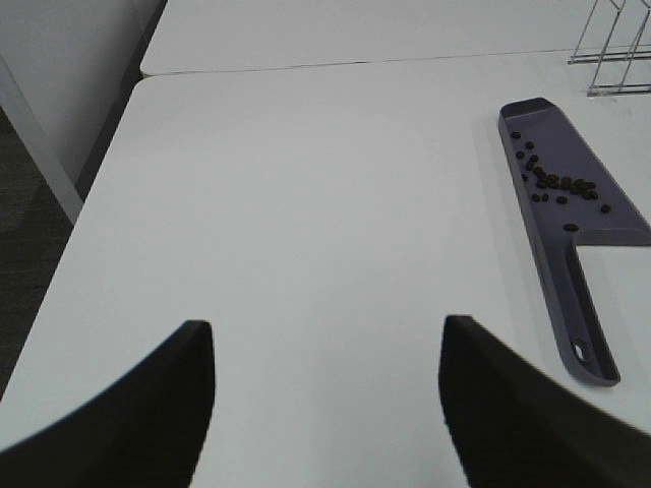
sensor-to-spot at pixel (427, 240) distance	17.4 in
the spot at pixel (296, 398) / the spot at pixel (427, 240) distance	7.0 in
camera range to the spot at pixel (508, 433)	3.3 in
distance from camera to the spot at pixel (285, 250)	17.4 in
range to the spot at pixel (71, 369)	15.1 in
